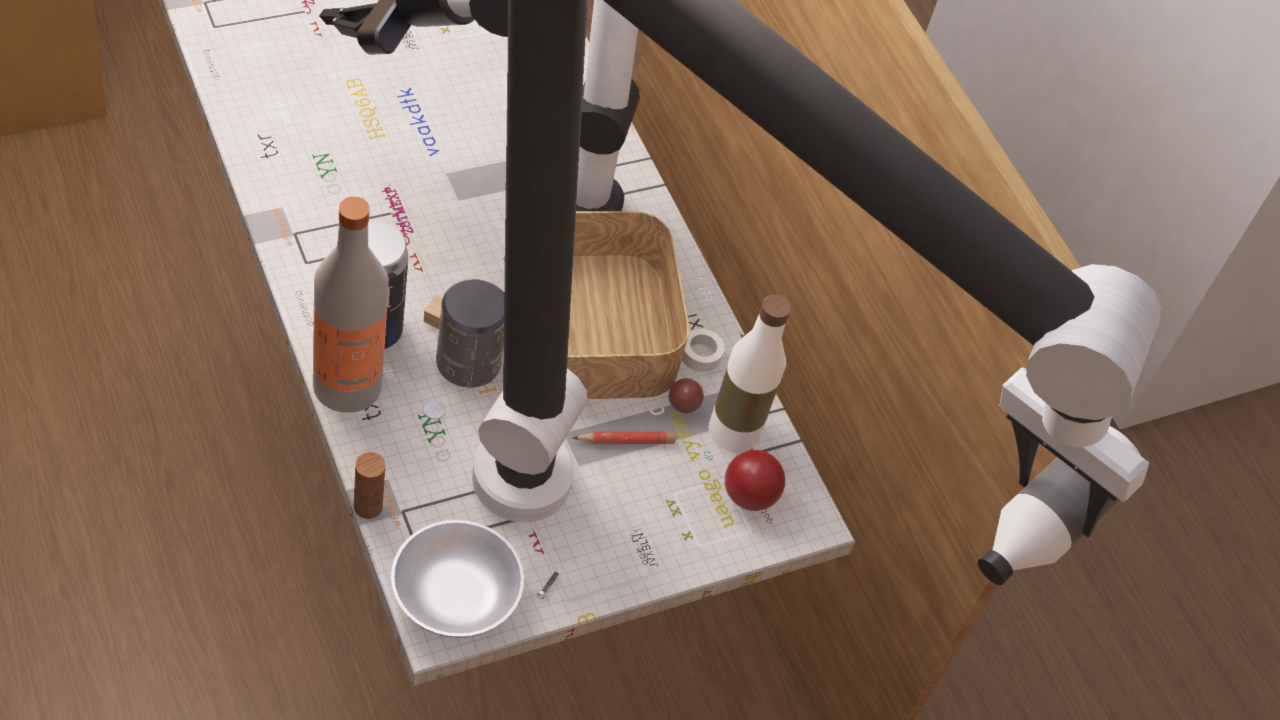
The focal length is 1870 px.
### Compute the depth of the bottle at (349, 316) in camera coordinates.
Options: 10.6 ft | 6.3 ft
6.3 ft

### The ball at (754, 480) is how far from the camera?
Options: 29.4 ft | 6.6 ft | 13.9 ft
6.6 ft

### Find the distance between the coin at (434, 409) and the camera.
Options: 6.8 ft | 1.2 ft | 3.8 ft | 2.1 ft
6.8 ft

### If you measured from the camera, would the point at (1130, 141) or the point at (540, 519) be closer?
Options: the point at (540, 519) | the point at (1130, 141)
the point at (540, 519)

